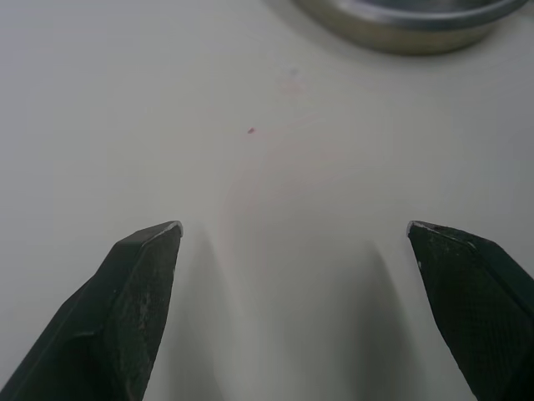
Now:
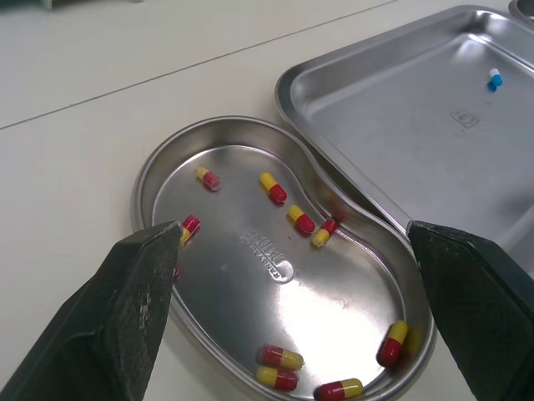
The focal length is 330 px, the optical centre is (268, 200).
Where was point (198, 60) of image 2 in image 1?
out of view
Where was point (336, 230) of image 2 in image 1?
out of view
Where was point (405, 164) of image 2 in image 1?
out of view
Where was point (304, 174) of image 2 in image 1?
out of view
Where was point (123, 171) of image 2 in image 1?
out of view
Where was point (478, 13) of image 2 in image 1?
out of view
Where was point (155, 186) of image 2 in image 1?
out of view
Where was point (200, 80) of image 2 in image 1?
out of view
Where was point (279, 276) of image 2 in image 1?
out of view
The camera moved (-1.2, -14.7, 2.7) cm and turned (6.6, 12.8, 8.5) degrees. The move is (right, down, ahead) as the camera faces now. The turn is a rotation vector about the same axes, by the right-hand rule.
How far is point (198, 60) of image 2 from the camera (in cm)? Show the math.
Match in image 1: out of view, so can't triangulate
Depth ≈ 28.7 cm
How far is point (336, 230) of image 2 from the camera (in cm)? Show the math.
Match in image 1: out of view, so can't triangulate
Depth ≈ 20.1 cm
